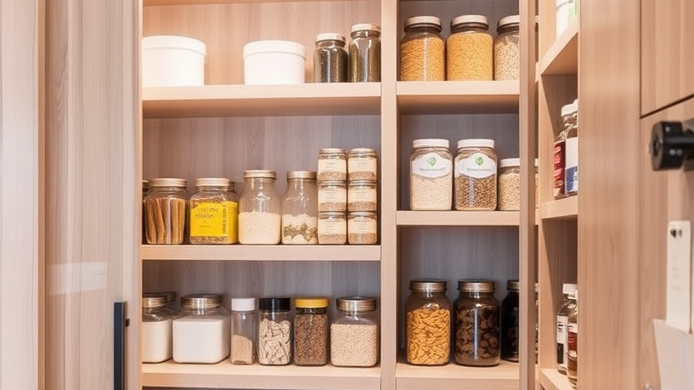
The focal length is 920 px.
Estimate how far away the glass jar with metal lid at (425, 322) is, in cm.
256.1
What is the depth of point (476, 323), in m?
2.56
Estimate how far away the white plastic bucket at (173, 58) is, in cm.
254.9
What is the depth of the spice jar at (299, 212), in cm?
256.1
